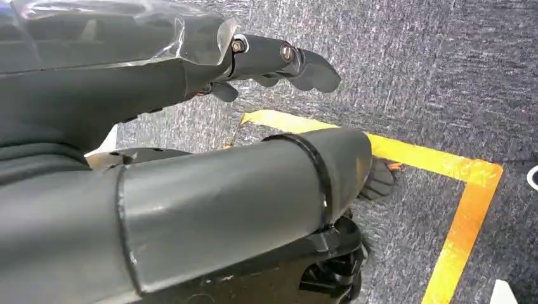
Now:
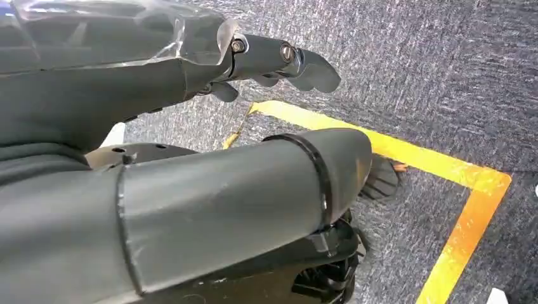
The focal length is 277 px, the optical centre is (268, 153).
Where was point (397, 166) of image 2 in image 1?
[391, 165]
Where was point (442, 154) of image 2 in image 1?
[434, 150]
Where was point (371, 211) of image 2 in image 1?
[369, 212]
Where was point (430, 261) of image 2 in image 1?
[432, 258]
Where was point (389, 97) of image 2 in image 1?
[377, 98]
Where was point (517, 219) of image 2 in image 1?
[512, 208]
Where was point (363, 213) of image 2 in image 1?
[361, 214]
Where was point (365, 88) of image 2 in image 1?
[353, 91]
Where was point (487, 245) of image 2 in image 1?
[486, 237]
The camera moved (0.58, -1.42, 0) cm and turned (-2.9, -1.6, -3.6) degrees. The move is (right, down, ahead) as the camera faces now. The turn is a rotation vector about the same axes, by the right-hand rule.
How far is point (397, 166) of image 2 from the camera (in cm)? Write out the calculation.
In image 1: (391, 165)
Lens distortion: small
Corrected for the turn = (391, 165) rotated by (2.9, 1.6, 3.6) degrees = (400, 159)
Shift in y = 159 - 166 = -7 px, too small to triangulate
Depth ≈ 59.3 cm
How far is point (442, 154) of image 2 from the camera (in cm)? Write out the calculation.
In image 1: (434, 150)
Lens distortion: small
Corrected for the turn = (434, 150) rotated by (2.9, 1.6, 3.6) degrees = (445, 147)
Shift in y = 147 - 154 = -7 px, too small to triangulate
Depth ≈ 54.5 cm
